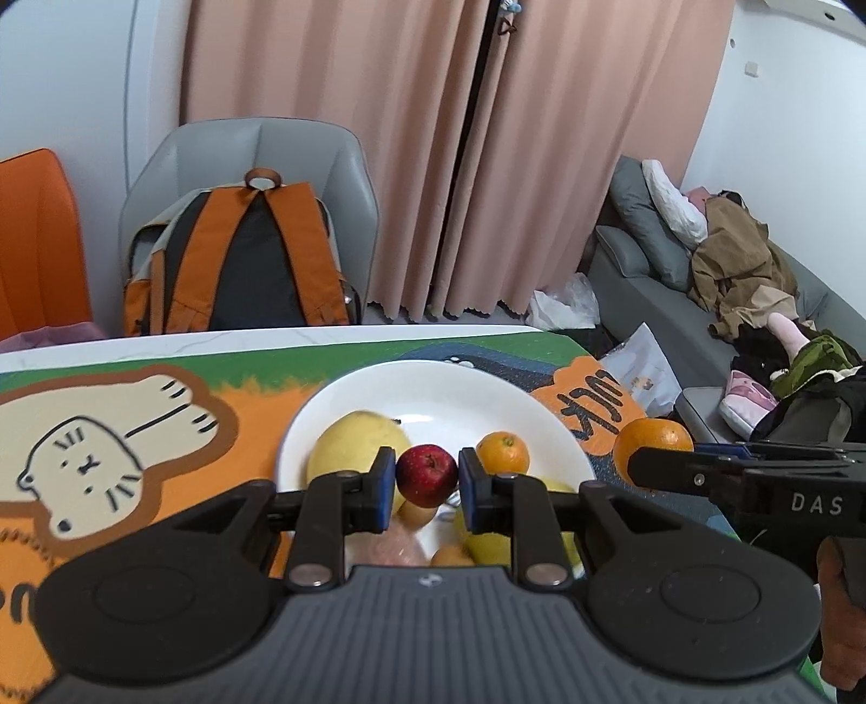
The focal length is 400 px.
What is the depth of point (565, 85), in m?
1.275
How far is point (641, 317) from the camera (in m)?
1.633
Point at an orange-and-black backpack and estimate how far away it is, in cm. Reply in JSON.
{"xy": [238, 260], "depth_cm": 53.3}
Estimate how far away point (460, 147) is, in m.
1.373
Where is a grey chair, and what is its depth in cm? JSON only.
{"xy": [249, 157], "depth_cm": 61.7}
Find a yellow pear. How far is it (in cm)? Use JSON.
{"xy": [358, 444], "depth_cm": 20.8}
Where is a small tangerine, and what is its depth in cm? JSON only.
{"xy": [502, 451], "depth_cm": 26.1}
